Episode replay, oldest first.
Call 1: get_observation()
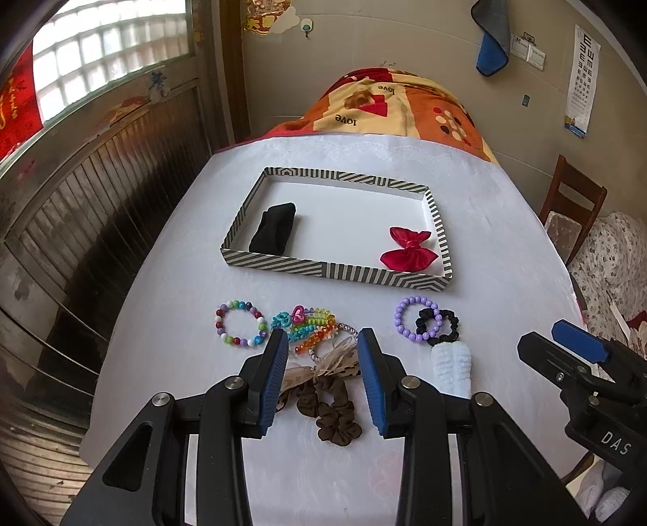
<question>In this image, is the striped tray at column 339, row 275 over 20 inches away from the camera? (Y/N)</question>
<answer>N</answer>
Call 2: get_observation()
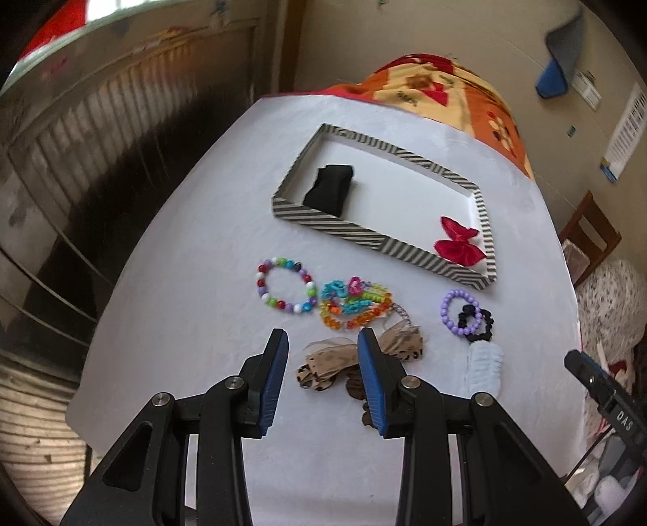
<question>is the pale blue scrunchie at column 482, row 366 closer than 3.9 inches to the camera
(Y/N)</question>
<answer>N</answer>
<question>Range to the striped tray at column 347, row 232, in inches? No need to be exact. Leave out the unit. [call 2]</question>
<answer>12</answer>
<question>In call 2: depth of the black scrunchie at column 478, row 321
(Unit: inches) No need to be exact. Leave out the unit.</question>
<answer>11</answer>
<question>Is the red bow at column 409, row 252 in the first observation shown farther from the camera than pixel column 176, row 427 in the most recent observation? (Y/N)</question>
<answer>Y</answer>
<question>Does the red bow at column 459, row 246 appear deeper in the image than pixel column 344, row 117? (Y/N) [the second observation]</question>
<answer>N</answer>
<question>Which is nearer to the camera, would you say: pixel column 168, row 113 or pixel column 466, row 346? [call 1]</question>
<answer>pixel column 466, row 346</answer>
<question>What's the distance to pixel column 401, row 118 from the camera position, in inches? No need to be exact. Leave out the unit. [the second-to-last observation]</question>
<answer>21</answer>
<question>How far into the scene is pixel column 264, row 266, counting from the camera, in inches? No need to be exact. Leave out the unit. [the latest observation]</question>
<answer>11</answer>
